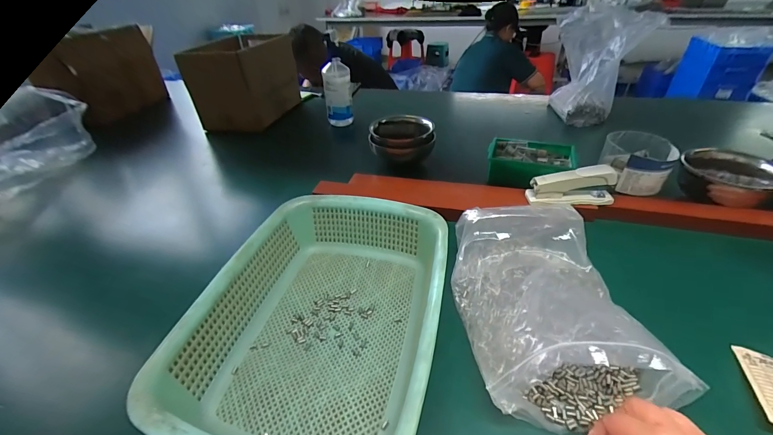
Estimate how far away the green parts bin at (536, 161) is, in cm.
62.4
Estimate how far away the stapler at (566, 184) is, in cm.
49.8
